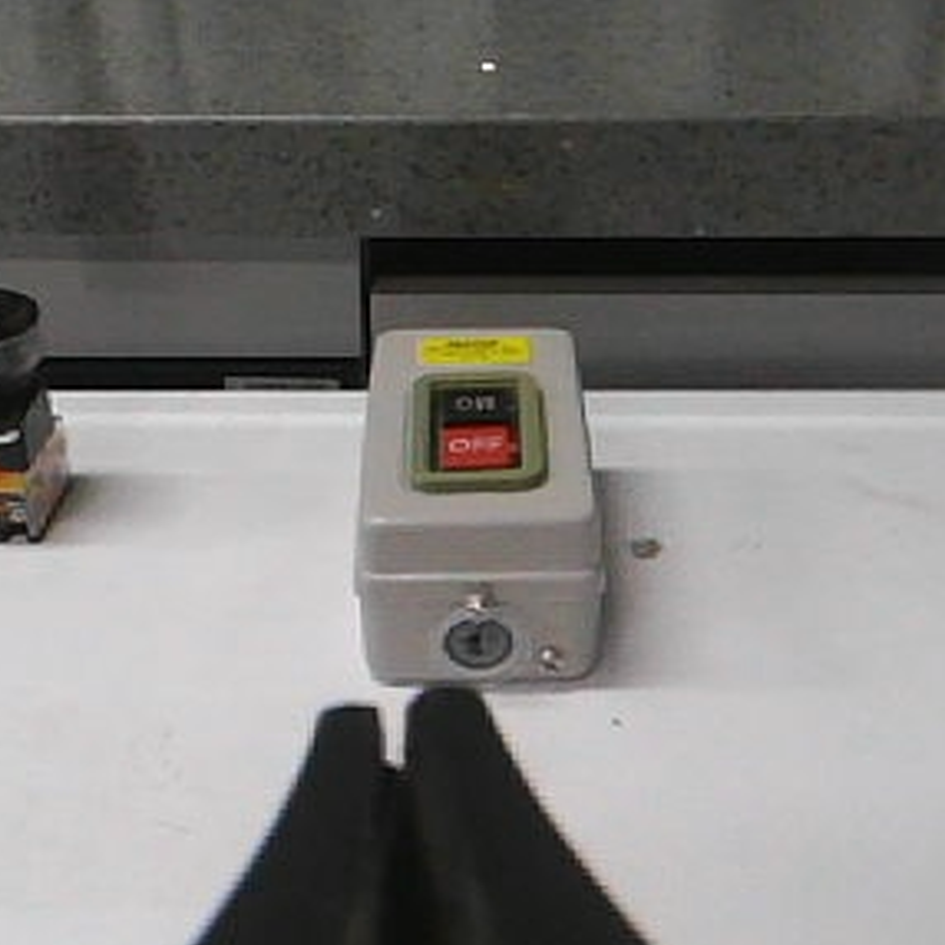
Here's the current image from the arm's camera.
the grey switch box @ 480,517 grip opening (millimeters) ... 55
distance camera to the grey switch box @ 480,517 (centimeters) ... 37.7
